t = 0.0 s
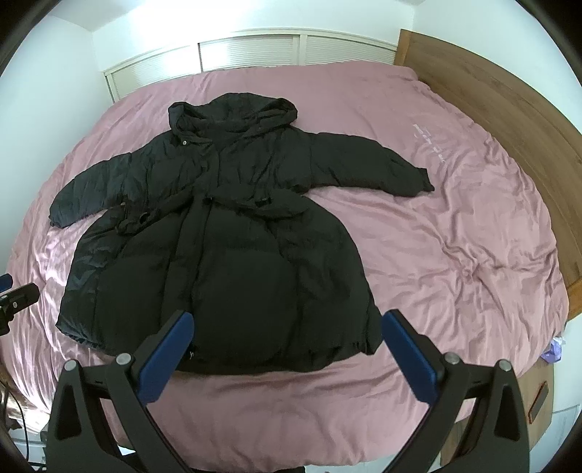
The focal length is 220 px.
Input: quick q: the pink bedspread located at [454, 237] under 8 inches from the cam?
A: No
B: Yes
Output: A
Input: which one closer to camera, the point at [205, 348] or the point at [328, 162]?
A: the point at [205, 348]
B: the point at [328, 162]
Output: A
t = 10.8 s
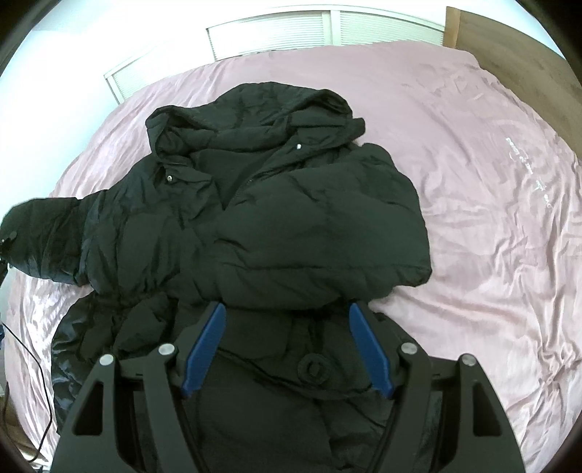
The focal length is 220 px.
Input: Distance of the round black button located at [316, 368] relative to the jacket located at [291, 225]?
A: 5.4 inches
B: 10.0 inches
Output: A
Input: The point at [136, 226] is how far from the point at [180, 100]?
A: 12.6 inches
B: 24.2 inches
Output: B
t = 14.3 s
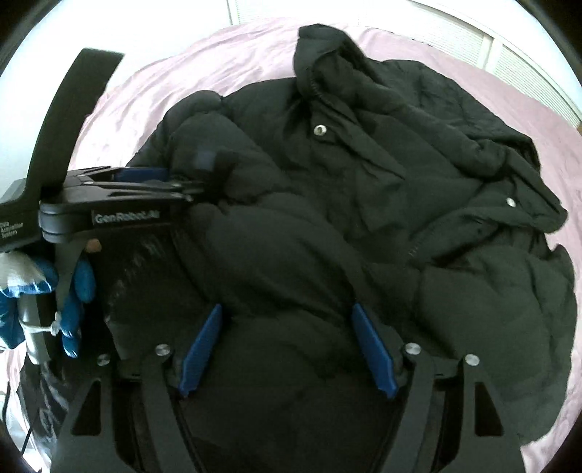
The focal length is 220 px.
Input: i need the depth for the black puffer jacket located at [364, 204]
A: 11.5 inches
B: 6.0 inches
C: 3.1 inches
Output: B
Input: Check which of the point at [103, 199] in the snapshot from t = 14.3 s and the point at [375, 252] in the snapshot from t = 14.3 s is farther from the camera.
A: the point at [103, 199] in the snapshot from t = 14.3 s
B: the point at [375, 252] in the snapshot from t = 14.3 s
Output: B
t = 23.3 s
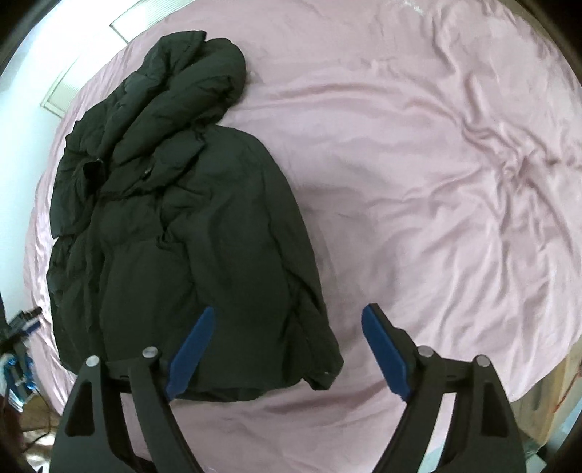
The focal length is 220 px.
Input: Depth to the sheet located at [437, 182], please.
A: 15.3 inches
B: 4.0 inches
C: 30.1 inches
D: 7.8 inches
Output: D
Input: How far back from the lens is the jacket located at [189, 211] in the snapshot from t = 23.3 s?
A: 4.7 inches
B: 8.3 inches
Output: B
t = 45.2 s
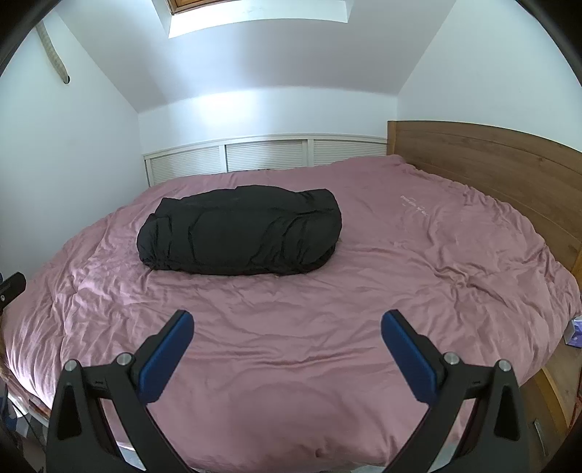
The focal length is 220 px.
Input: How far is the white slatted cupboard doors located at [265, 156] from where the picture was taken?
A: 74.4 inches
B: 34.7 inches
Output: A
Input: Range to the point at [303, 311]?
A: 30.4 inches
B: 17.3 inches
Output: B
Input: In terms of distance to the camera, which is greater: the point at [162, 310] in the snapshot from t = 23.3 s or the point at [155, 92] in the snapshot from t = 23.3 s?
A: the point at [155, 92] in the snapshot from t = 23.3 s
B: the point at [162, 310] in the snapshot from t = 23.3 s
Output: A
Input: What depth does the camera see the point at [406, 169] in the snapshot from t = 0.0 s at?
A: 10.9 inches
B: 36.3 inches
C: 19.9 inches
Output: C
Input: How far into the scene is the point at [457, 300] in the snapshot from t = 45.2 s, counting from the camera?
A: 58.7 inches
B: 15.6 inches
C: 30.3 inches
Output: B
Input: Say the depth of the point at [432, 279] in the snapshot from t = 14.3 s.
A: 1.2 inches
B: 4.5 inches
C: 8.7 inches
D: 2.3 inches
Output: B
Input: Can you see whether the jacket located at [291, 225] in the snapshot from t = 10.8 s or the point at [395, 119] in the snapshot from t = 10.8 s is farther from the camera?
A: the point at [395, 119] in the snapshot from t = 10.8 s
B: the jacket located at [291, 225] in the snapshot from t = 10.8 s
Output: A
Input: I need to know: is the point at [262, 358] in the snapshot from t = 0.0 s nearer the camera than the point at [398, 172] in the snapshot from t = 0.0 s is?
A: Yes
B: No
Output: A
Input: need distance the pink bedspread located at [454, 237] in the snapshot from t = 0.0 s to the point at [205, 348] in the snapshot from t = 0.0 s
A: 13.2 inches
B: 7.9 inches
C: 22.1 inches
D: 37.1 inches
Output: C
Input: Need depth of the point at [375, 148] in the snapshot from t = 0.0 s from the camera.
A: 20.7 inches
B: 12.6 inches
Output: A
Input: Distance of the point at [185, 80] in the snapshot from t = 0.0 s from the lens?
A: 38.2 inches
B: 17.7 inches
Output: A
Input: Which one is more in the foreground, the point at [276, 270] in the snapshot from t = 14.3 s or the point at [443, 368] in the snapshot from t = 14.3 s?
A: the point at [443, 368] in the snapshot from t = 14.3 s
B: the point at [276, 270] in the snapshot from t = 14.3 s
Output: A
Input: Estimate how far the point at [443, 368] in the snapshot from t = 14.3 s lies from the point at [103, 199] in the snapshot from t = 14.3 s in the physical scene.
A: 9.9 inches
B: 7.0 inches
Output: B
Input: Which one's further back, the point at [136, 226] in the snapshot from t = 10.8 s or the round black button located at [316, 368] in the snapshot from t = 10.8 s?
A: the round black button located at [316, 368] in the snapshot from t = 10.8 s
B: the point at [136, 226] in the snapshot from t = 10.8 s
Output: B
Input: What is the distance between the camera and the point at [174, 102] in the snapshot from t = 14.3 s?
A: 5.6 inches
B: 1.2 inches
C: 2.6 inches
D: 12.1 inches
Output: D
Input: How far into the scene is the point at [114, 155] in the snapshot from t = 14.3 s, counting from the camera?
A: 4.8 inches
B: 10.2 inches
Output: B
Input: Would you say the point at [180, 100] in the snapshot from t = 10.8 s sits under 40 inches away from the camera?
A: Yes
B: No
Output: A
